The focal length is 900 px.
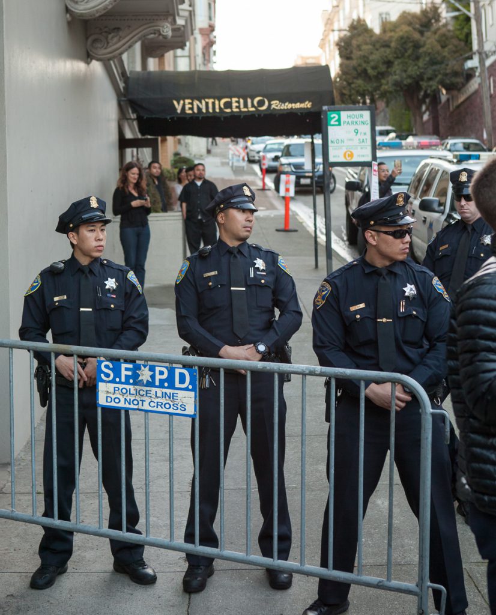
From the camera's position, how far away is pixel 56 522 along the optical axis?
4559 millimetres

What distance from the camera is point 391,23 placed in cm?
6400

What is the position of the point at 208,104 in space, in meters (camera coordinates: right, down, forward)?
(-0.65, -3.36, 14.84)

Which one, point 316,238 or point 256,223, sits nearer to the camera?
point 316,238

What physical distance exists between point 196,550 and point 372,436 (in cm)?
102

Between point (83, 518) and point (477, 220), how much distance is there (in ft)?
11.7

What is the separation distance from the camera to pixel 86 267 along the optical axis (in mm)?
4910

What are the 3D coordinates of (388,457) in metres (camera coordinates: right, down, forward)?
(1.09, 1.16, 6.95)

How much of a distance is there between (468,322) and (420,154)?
15.8 metres

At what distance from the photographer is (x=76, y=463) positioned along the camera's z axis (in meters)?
4.64

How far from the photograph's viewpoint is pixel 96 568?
491cm

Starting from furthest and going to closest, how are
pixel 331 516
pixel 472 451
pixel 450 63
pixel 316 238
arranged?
pixel 450 63 > pixel 316 238 > pixel 331 516 > pixel 472 451

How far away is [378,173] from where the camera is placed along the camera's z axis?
42.7 ft

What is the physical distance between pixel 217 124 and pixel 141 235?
177 inches

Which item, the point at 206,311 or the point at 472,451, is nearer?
the point at 472,451

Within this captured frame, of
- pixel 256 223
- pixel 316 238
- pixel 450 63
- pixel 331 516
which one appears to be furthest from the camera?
pixel 450 63

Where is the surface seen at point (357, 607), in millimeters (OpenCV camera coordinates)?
(545, 1492, 4453)

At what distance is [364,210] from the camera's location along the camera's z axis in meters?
4.54

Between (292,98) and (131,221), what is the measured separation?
3904mm

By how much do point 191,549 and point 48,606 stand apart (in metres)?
0.78

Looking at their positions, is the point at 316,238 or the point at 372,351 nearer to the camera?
the point at 372,351

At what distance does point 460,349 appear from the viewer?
2.97m

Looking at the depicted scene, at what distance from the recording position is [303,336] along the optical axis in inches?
425
